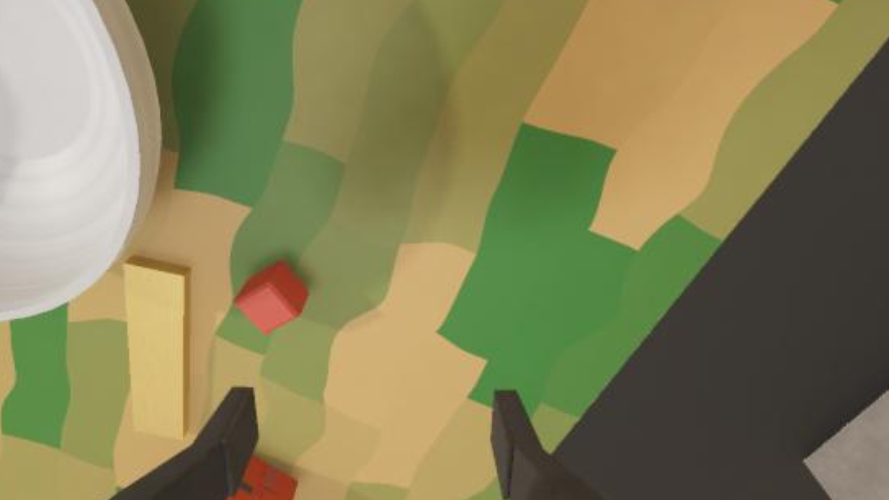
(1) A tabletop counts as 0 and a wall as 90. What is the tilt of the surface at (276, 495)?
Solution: 90 degrees.
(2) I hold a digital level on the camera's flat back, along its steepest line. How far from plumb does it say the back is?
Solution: 61 degrees.
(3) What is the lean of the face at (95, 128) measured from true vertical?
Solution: 64 degrees.
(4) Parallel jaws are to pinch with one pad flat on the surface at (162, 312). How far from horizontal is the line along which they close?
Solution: 90 degrees.
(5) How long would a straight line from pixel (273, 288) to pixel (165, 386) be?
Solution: 0.098 m.
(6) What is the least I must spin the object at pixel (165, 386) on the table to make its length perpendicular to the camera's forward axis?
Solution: 76 degrees.
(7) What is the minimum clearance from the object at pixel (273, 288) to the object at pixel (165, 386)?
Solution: 0.026 m.
